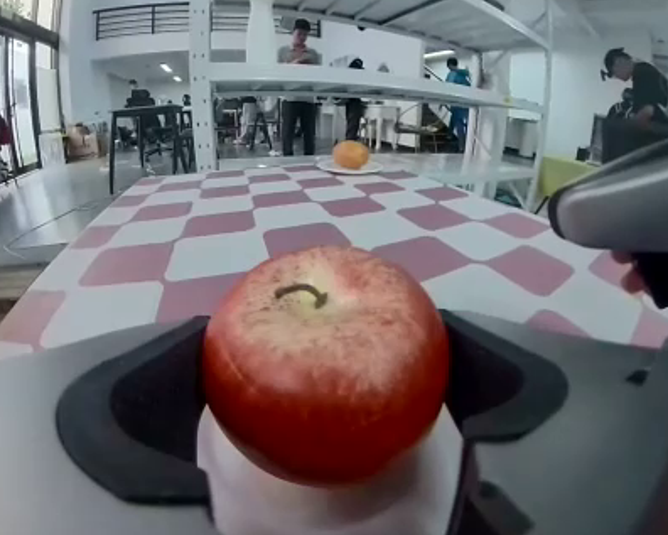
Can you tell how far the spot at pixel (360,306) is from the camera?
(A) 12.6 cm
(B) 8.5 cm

B

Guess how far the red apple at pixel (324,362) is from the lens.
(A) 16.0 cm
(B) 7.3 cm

B

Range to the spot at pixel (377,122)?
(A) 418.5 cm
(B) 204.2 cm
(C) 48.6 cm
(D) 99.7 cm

A

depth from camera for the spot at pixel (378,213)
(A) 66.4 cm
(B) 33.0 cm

B

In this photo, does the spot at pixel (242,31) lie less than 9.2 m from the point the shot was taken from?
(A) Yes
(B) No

A

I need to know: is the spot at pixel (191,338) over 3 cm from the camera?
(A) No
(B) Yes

B

